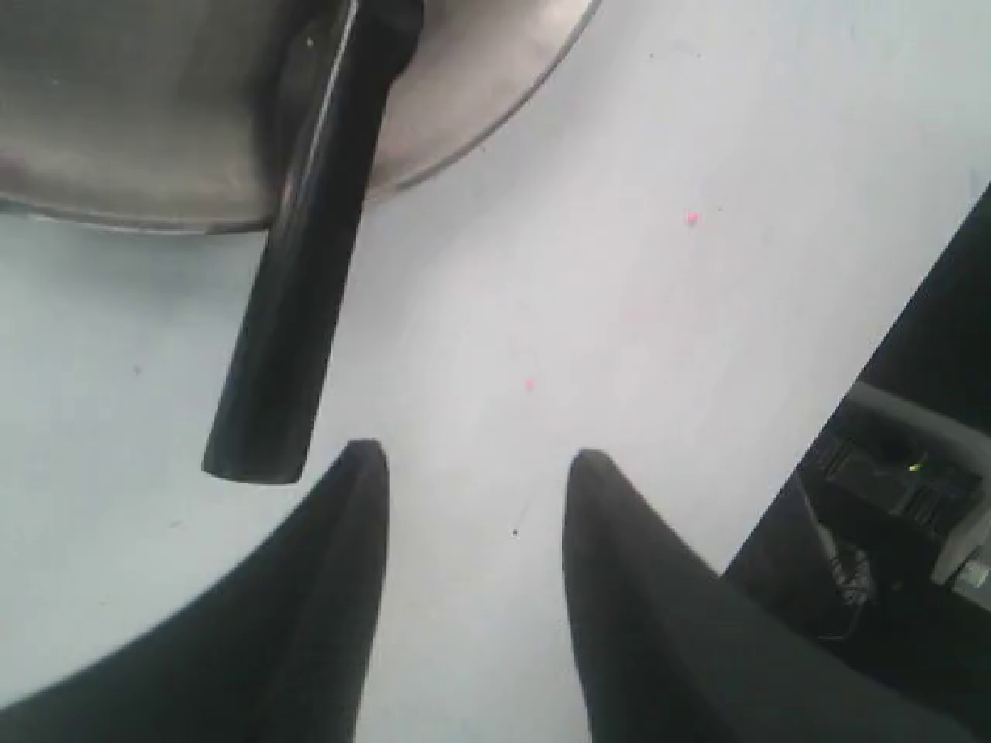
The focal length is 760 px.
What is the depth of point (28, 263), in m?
0.17
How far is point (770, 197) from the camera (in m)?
0.36
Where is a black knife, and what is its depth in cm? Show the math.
Location: (304, 263)
Endpoints: (270, 226), (353, 248)
Span in the image = sqrt((353 - 270)^2 + (248 - 226)^2) = 86 px
Real span: about 2.0 cm
Depth = focal length * real span / span in the image = 760 * 2.0 / 86 = 17.7 cm
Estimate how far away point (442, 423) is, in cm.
26.5
